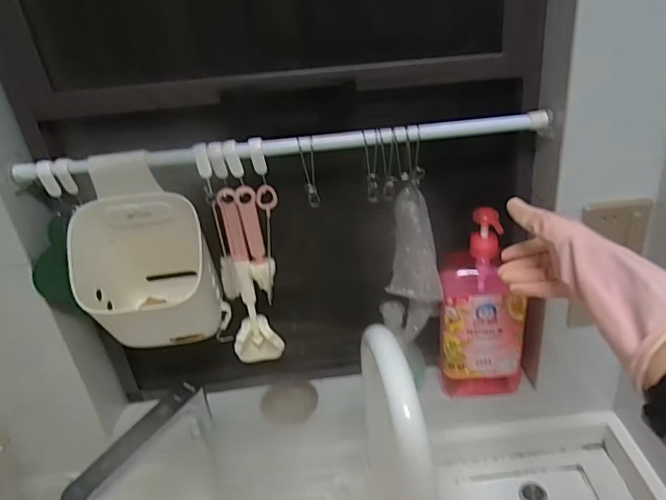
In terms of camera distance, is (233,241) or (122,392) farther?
(122,392)

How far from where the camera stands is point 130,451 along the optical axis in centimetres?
55.6

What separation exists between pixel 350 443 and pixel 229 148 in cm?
43.7

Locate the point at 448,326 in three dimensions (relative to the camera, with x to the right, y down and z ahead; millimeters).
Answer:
(157, 104, 674)

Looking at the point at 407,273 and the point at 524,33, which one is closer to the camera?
the point at 524,33

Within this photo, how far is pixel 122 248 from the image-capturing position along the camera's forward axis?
68.5 cm

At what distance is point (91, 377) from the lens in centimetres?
73.2

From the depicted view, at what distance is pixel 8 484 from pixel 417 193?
0.691m

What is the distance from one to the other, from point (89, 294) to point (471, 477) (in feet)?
1.920

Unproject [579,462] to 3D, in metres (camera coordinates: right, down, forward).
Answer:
(0.375, 0.323, 0.739)

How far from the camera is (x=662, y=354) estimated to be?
0.325 m

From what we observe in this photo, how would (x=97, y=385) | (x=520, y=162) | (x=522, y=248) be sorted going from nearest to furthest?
(x=522, y=248) → (x=520, y=162) → (x=97, y=385)

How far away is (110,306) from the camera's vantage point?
2.242ft

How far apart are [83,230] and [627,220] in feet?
2.181

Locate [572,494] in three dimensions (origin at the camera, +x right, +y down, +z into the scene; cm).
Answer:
(34.5, 35.2, 70.0)

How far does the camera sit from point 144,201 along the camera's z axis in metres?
0.622

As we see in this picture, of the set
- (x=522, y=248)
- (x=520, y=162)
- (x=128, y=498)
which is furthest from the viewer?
(x=128, y=498)

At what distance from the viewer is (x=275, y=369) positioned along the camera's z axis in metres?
0.790

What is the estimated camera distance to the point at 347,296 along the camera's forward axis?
809 millimetres

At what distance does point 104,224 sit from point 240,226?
6.79 inches

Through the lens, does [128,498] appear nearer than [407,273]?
No

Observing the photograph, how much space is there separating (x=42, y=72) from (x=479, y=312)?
23.17 inches

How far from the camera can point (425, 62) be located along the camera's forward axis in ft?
1.964
